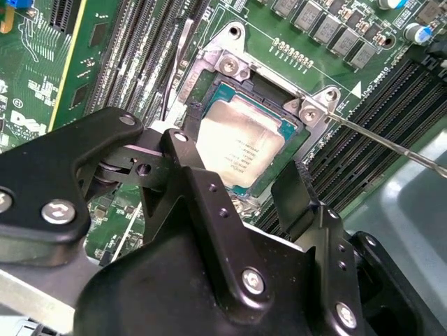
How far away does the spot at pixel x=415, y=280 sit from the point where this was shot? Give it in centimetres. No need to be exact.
Depth: 13 centimetres.
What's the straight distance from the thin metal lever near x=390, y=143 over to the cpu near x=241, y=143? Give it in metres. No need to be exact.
It's about 0.07 metres.
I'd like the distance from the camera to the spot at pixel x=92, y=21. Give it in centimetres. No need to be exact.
Somewhere near 10 centimetres.
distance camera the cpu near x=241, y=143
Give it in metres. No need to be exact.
Somewhere near 0.14 metres.
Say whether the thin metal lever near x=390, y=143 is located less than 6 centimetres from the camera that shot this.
no
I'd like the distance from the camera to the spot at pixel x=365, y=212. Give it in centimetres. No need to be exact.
Somewhere near 17 centimetres.
